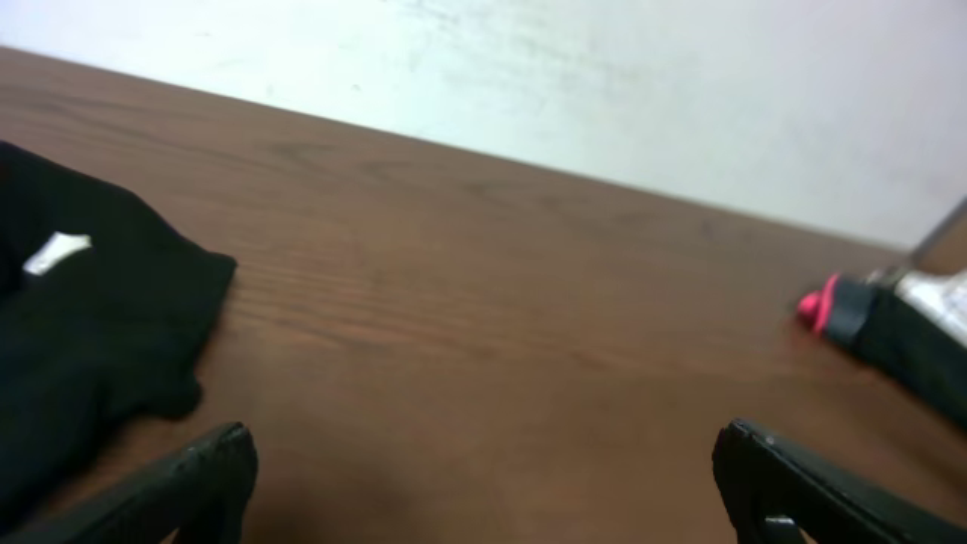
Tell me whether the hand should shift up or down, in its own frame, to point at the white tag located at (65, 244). down
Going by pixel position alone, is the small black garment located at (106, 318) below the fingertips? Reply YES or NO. NO
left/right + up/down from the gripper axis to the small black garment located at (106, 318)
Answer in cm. left by 18.0 centimetres / down by 4.9 centimetres
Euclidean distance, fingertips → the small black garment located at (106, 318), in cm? 22.5 centimetres
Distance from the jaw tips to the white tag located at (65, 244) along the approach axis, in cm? 17.7 centimetres
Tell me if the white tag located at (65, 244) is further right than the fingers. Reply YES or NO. NO
